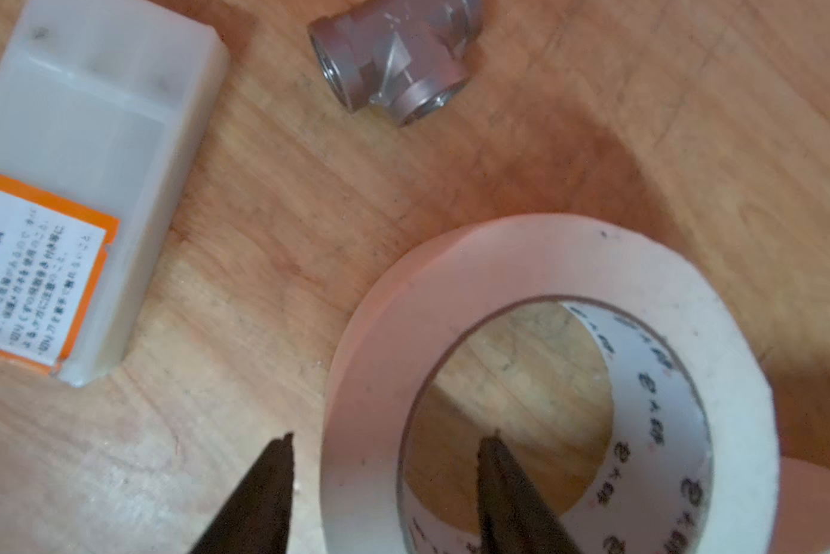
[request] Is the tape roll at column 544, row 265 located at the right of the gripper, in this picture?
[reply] Yes.
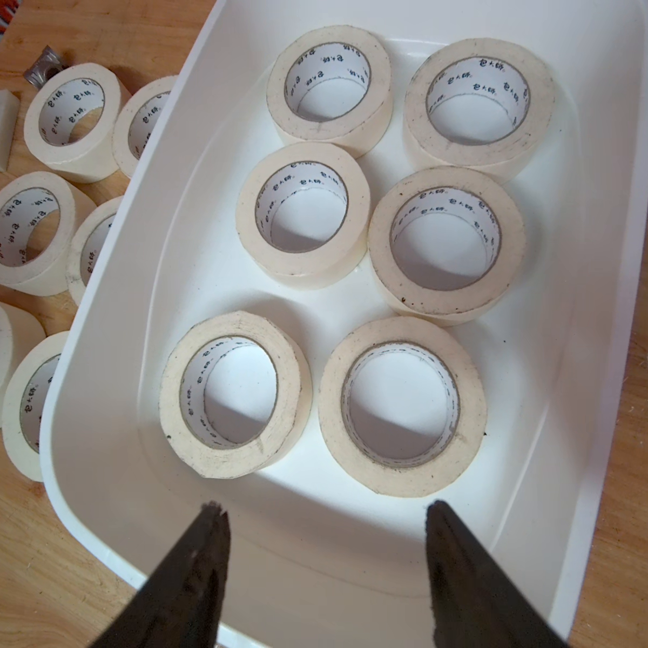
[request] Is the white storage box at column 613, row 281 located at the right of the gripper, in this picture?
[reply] Yes.
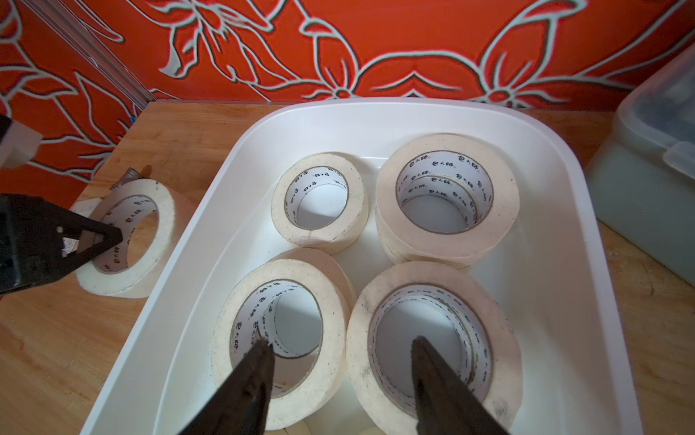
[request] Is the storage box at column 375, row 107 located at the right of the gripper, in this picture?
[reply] Yes.
